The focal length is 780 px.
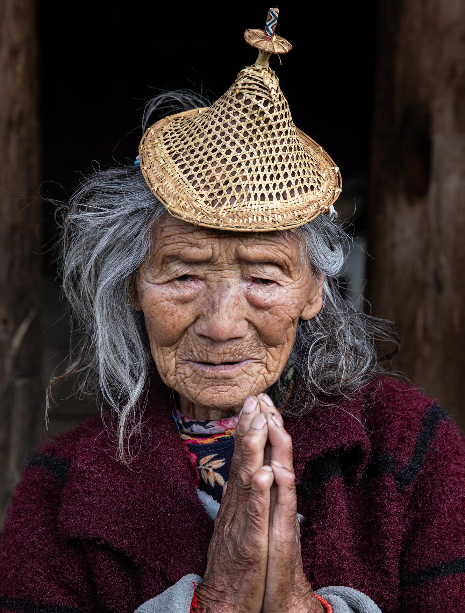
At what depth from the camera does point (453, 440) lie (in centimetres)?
172

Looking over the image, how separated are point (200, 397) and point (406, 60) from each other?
2271 millimetres

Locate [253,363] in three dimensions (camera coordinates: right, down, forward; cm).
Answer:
(5, 12, 169)

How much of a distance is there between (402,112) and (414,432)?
81.1 inches

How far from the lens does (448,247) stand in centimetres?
317

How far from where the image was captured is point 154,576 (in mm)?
1593

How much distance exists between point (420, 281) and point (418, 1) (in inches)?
45.8

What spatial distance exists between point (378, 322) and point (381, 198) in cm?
159

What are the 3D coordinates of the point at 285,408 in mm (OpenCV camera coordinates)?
(124, 239, 1827)

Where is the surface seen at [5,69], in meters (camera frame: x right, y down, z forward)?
(-0.92, -0.96, 3.22)

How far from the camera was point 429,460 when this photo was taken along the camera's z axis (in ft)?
5.50

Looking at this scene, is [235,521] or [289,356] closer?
[235,521]

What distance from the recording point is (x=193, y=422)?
1834 mm

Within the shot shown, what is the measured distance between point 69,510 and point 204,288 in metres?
0.54

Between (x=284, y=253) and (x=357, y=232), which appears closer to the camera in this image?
(x=284, y=253)

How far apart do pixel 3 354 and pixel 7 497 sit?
0.64 metres

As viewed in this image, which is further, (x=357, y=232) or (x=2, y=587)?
(x=357, y=232)

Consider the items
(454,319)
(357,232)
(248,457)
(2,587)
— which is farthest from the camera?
(357,232)

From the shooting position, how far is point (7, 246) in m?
3.25

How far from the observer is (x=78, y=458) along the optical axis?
1.71 meters

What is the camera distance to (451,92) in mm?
3144

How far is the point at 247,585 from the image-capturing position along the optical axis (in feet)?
4.56

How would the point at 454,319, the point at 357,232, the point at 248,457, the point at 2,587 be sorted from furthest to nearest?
the point at 357,232, the point at 454,319, the point at 2,587, the point at 248,457
